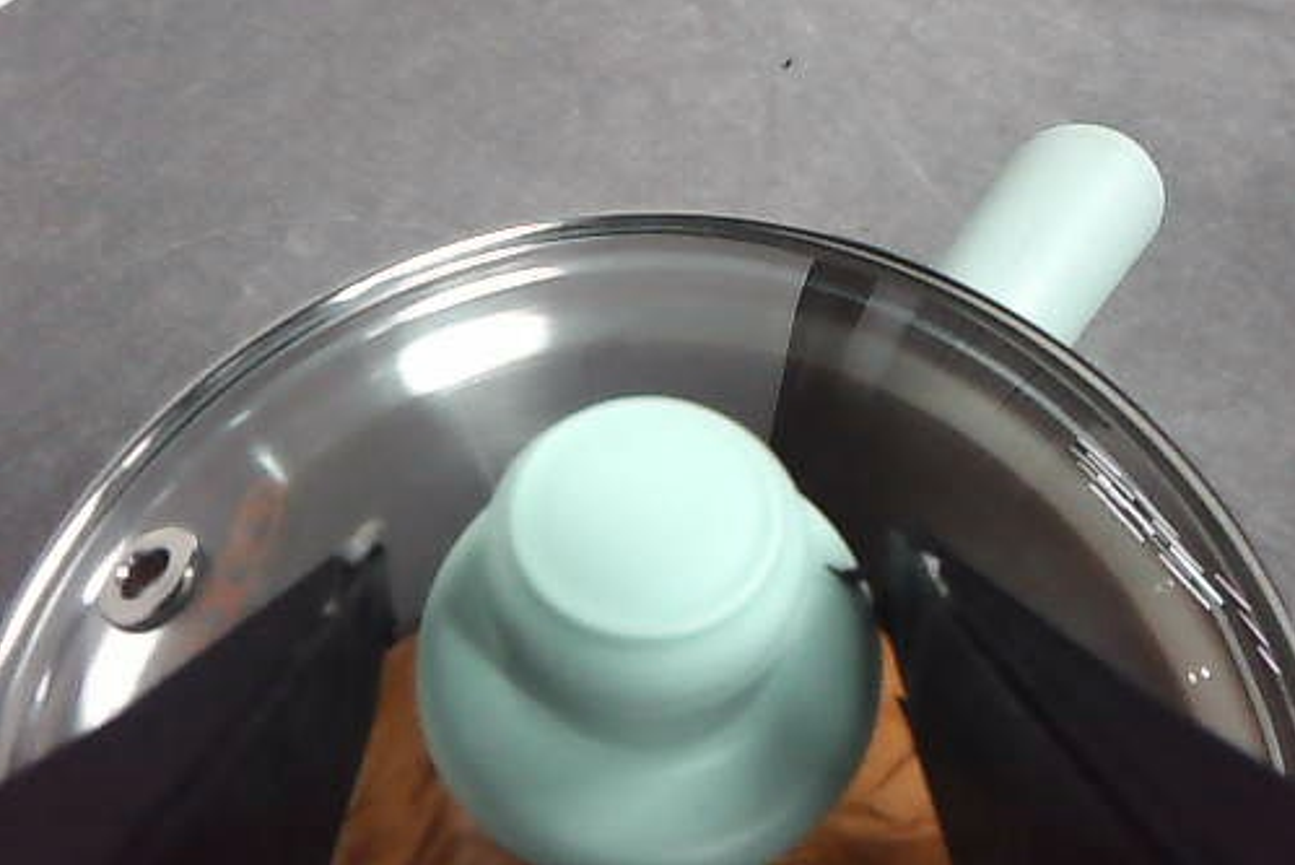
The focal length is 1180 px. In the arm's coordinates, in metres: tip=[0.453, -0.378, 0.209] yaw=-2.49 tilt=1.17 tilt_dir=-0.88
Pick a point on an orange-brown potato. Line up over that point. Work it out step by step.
Orange-brown potato: pixel (413, 835)
Where the gripper would land: (649, 570)
Offset right in the image ≈ -0.029 m
Offset up in the image ≈ -0.015 m
Image right, in the arm's axes = (cos(yaw), sin(yaw)) = (cos(-2.49), sin(-2.49)) = (-0.795, -0.606)
Image up, in the arm's axes = (-sin(yaw), cos(yaw)) = (0.606, -0.795)
Move = offset right × image right + offset up × image up = -0.029 × (-0.795, -0.606) + (-0.015) × (0.606, -0.795) = (0.014, 0.029) m
Goal = tip + move = (0.453, -0.378) + (0.014, 0.029) = (0.467, -0.349) m
Distance to move = √(0.014² + 0.029²) = 0.032 m
Lined up before the move (within 0.02 m)? 0.032 ≥ 0.02, so no
